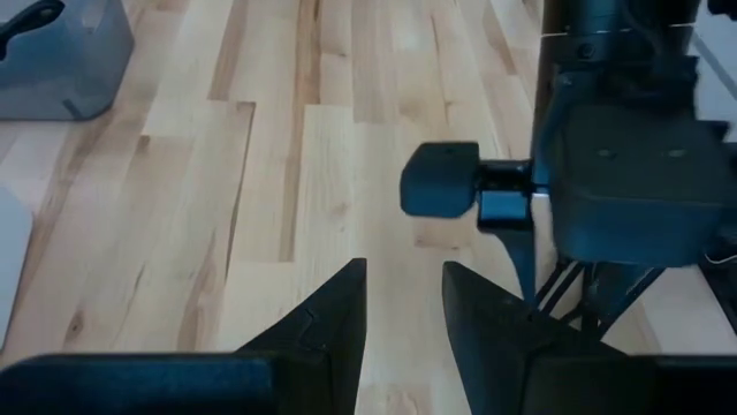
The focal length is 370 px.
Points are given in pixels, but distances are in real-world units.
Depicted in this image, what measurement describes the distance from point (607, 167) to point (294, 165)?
233mm

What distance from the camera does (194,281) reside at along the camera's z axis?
247 mm

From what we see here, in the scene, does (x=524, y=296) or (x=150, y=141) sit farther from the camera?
(x=150, y=141)

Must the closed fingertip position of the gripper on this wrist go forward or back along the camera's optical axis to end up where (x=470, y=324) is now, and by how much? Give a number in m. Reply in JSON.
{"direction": "back", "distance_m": 0.026}

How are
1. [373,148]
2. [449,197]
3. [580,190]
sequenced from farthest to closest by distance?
[373,148] > [449,197] > [580,190]

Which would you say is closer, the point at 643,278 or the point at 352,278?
the point at 352,278

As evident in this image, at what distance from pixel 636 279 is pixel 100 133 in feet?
1.280

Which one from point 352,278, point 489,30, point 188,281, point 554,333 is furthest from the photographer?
point 489,30

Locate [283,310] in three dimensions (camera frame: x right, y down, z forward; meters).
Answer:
(-0.057, 0.064, 0.242)

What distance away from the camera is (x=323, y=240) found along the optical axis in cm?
27.2

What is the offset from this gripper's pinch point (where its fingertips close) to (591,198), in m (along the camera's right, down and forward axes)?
(0.058, -0.023, 0.005)

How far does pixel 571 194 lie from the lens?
0.118 metres

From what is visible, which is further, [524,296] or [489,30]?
[489,30]

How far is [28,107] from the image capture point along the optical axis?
0.288m

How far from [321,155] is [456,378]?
197mm

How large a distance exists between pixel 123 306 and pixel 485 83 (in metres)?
0.367

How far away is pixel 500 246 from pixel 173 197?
25.0 centimetres

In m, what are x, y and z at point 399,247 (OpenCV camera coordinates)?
(0.020, 0.026, 0.275)

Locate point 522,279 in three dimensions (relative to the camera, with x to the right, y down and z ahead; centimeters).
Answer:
(8.7, 3.9, 21.6)

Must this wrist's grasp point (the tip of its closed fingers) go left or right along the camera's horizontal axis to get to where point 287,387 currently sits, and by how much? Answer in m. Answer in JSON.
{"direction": "left", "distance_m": 0.019}

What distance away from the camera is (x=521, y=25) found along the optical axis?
0.449 metres

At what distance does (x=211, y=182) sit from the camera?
11.39 inches

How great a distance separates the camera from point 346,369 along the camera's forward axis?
0.073 m

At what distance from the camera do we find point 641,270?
0.192 meters

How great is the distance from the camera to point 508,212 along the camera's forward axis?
0.620 feet

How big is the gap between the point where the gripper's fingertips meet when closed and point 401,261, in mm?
161

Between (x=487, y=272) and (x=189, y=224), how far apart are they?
219 millimetres
